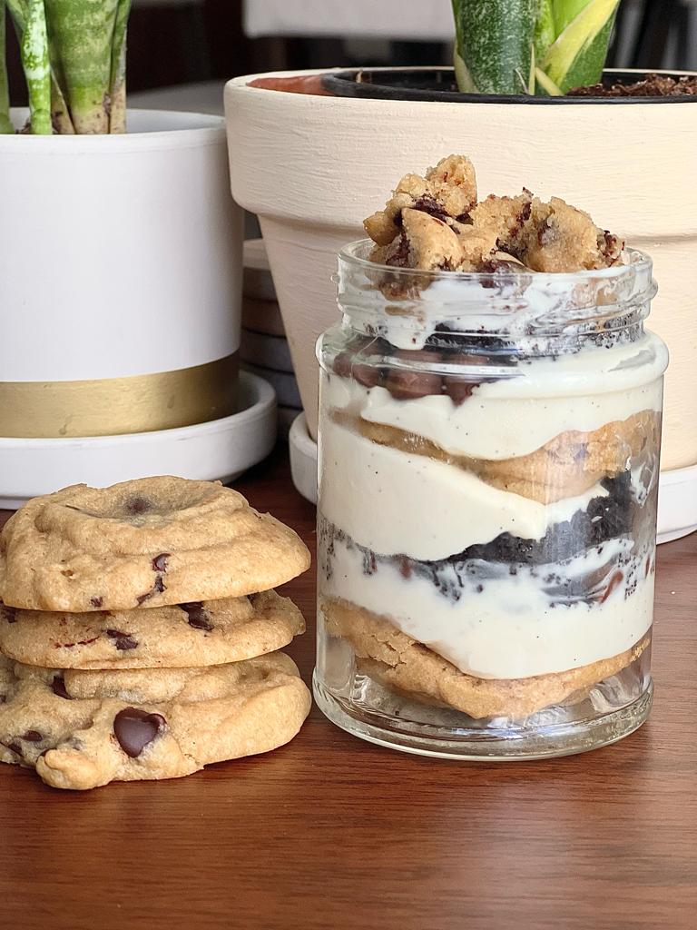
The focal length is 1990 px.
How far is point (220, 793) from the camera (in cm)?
42.6
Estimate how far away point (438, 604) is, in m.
0.425
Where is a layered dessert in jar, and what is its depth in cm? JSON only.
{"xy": [487, 476], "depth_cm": 42.1}
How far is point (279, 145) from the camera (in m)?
0.556
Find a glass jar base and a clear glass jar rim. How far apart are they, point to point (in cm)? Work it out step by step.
Glass jar base: pixel (485, 736), depth: about 43.5 cm
Clear glass jar rim: pixel (503, 275), depth: about 41.2 cm
Gap in the image plane: about 9.9 cm
Depth gap = 43.5 - 41.2 = 2.3 cm
Total distance = sqrt(gap in the image plane^2 + depth gap^2) = sqrt(9.9^2 + 2.3^2) = 10.2 cm
